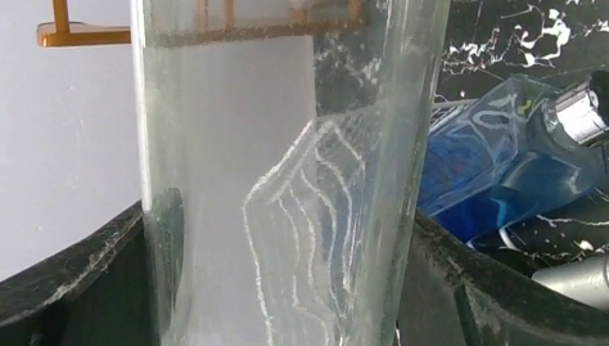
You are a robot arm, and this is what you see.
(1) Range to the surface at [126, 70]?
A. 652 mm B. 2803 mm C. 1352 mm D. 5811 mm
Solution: A.
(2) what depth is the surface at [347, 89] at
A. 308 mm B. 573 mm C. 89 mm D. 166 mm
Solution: C.
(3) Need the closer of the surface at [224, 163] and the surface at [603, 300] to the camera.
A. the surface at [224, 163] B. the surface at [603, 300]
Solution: A.
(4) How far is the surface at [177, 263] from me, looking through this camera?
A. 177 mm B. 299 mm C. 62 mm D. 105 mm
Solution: D.
